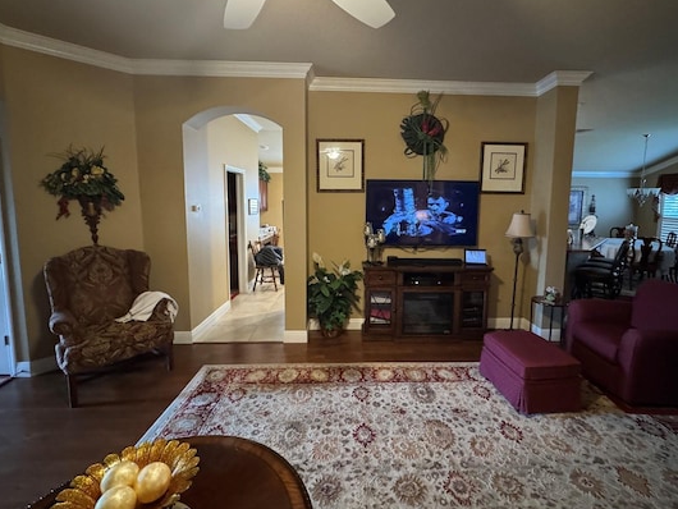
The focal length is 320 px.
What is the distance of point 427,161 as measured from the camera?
3.57 m

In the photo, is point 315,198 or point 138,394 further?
point 315,198

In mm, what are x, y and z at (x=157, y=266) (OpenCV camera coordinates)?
(-1885, 106, 3519)

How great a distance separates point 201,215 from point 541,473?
3.80m

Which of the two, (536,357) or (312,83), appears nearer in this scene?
(536,357)

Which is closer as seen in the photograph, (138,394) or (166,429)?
(166,429)

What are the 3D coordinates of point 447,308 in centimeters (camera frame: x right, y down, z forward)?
(126, 61, 361)

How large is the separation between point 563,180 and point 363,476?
3.31m

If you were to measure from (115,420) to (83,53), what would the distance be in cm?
311

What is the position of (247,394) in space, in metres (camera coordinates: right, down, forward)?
(-0.71, 1.10, 2.68)

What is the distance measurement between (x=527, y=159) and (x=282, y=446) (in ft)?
12.3

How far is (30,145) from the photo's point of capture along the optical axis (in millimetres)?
2868

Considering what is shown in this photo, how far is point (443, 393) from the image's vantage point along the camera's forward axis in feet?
8.51

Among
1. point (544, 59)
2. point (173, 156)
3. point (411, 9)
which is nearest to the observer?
point (411, 9)

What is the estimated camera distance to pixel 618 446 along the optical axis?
6.49 ft

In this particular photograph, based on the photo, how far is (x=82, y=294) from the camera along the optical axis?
294 centimetres

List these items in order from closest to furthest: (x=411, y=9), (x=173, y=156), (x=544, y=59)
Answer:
(x=411, y=9)
(x=544, y=59)
(x=173, y=156)

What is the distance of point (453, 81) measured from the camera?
334 cm

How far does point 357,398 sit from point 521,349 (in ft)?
4.30

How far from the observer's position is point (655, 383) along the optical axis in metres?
2.24

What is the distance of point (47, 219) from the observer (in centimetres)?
301

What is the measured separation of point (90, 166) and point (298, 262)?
2.12 m

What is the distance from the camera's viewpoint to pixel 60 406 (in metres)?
2.64
